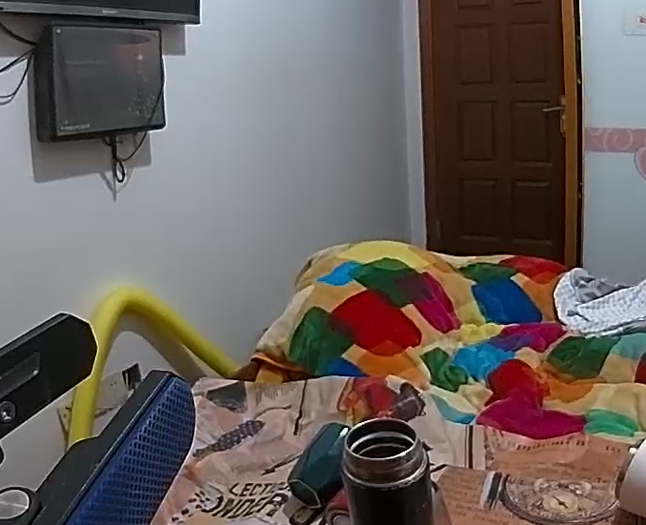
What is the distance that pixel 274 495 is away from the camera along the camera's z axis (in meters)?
0.651

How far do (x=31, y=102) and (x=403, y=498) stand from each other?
1.339 metres

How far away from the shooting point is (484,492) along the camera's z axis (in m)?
0.597

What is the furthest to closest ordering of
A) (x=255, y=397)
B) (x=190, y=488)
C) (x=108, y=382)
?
(x=108, y=382)
(x=255, y=397)
(x=190, y=488)

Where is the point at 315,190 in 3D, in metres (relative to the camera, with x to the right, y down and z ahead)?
(-0.032, -0.302, 2.469)

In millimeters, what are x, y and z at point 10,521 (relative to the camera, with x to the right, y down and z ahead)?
(-56, 45, 85)

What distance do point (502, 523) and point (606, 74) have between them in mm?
2037

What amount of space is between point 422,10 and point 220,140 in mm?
1678

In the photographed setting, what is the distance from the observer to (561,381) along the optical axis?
0.963 meters

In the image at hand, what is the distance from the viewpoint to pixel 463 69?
2952 mm

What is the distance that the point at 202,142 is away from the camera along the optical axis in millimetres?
1863

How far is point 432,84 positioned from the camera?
3.073 m

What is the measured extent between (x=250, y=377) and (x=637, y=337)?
768mm

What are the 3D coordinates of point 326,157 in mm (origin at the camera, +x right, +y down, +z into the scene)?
(10, -448, 2515)

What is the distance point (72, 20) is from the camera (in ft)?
4.318

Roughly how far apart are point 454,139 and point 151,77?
1961mm

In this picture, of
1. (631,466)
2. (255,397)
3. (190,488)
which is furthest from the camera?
(255,397)

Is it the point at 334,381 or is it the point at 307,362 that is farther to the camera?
the point at 307,362

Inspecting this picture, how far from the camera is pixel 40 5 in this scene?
1196 mm

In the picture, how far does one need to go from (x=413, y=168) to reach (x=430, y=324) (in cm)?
222.6

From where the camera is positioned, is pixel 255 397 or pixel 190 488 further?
pixel 255 397

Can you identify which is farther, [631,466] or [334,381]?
[334,381]

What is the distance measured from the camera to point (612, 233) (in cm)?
218.7
